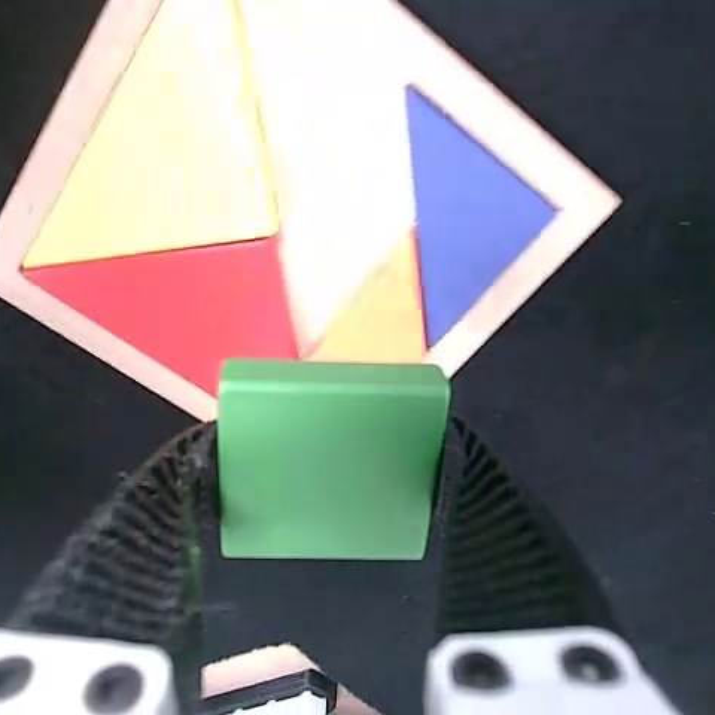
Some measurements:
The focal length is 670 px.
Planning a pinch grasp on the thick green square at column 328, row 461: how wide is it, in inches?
1.5 inches
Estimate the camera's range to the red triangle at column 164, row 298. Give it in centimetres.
18.4 centimetres
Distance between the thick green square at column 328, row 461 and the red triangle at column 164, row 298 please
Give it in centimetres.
8.6 centimetres
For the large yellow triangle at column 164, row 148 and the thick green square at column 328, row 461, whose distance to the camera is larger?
The large yellow triangle
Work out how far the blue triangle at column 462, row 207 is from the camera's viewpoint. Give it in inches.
6.7 inches
